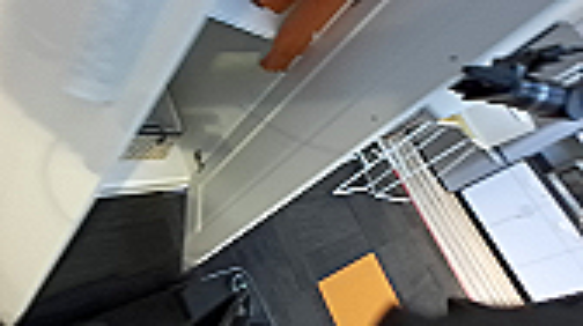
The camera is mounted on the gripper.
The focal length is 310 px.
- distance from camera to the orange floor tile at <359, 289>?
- It's about 1.72 m away.
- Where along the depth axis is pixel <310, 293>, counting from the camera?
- That's 1.50 m.
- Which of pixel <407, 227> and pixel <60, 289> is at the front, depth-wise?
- Pixel <60, 289> is closest.
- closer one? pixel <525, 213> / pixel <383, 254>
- Should be pixel <383, 254>.
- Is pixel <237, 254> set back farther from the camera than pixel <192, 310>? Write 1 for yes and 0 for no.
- 1
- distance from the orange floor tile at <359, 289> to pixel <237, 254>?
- approx 0.77 m
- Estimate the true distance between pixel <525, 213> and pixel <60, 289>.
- It comes to 3.62 m.
